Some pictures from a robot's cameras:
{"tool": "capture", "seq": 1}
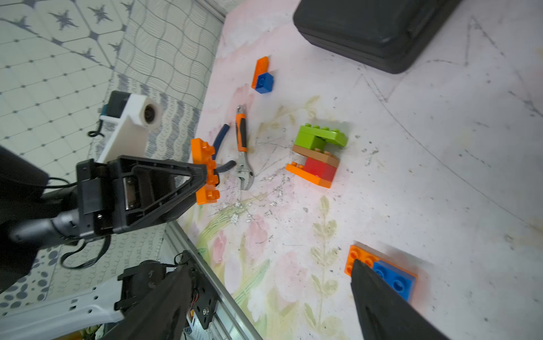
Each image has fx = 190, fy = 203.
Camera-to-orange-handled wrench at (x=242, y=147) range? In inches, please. About 16.6 inches from the camera.
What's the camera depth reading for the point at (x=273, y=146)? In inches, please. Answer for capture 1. About 14.5 inches from the camera.
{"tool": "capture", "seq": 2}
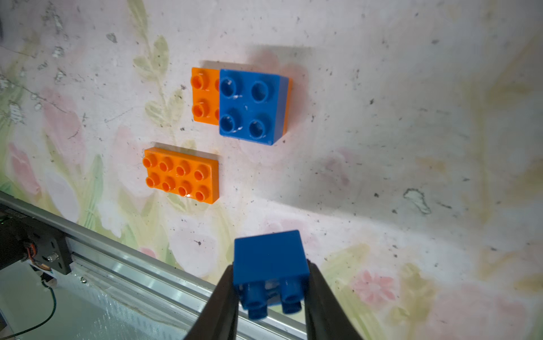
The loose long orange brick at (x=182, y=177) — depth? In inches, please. It's 6.0 inches away.
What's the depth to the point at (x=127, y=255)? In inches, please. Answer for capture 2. It's roughly 9.1 inches from the lens.
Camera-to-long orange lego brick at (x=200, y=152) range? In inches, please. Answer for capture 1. The camera is 7.7 inches from the long orange lego brick at (x=200, y=152).
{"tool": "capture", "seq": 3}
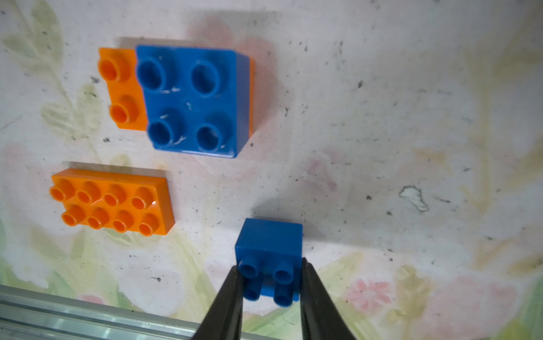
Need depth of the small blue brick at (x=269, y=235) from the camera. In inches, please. Maybe 3.7 inches.
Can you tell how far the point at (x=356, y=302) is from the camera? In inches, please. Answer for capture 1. About 3.6 inches.
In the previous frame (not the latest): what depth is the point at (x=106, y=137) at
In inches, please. Roughly 7.0 inches from the viewpoint.
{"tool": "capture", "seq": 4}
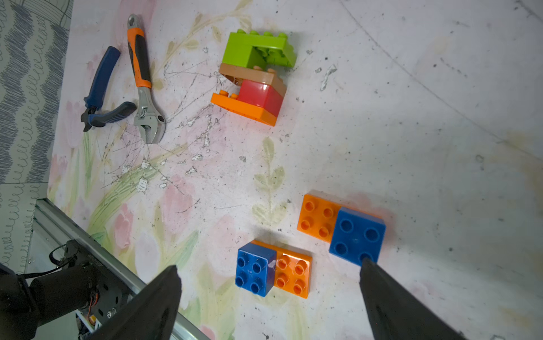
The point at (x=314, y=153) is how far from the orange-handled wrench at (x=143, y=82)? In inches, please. It comes to 10.6 inches.
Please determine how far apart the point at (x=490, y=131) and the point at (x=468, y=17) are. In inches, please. I get 3.1 inches.
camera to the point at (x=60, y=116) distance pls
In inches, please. The point at (x=60, y=116) sits about 16.7 inches away.
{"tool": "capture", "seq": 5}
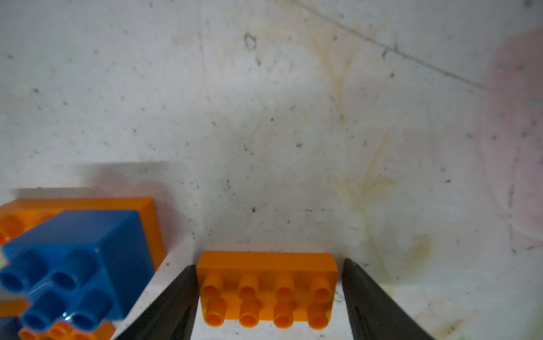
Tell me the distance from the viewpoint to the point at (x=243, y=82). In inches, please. Approximately 2.8 inches.
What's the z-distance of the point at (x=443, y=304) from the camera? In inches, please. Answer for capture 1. It's about 6.6 inches away.
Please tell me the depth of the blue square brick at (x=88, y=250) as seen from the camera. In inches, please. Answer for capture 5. The camera is 2.3 inches from the blue square brick at (x=88, y=250).
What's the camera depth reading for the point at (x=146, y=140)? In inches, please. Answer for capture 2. Depth: 6.5 inches.
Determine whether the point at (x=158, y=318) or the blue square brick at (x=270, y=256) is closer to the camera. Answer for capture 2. Going with the blue square brick at (x=270, y=256).
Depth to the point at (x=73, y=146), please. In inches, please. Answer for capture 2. About 7.8 inches.
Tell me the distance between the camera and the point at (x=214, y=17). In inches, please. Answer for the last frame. 2.5 inches or so.
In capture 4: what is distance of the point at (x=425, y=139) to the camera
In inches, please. 5.7 inches from the camera.
